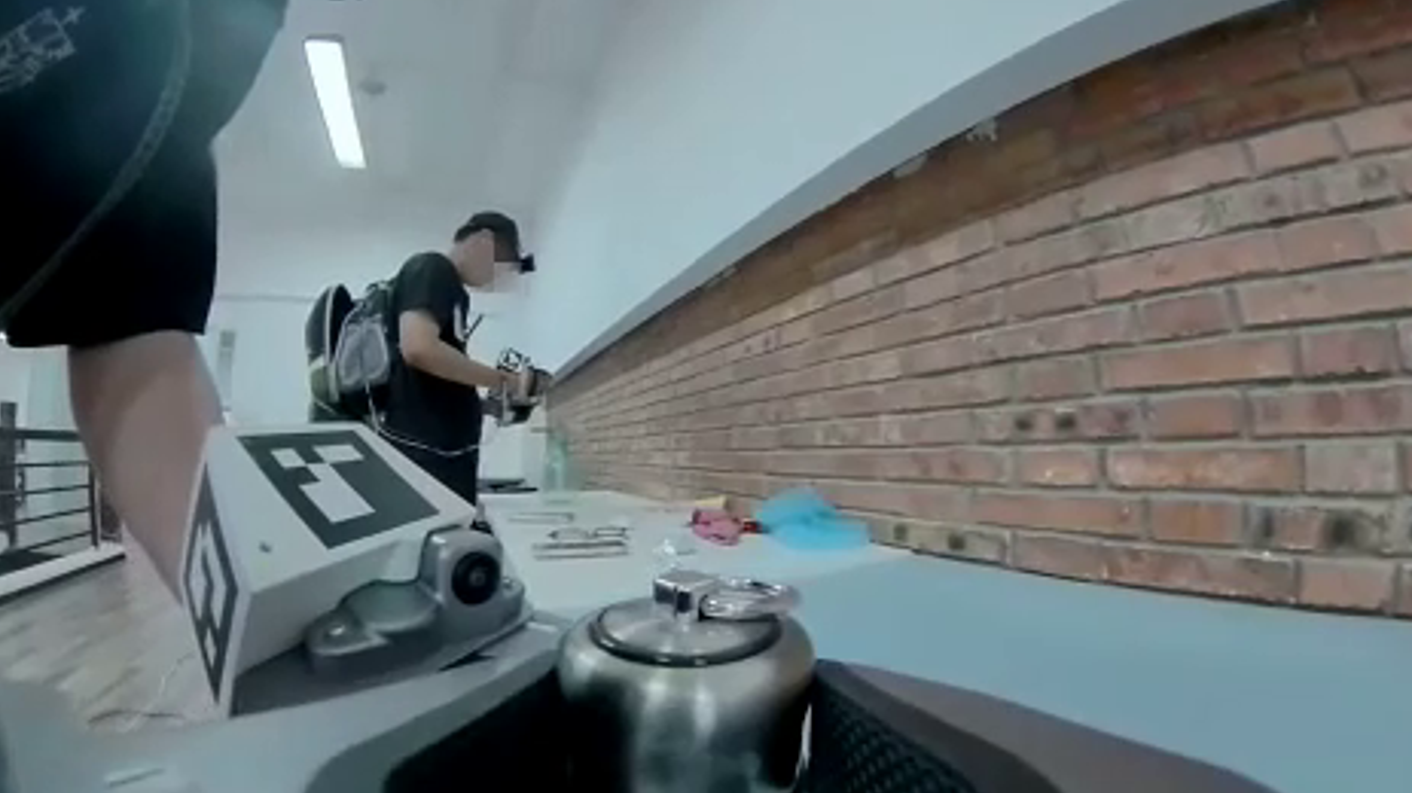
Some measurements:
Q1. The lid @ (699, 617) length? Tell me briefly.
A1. Roughly 0.032m at its longest.

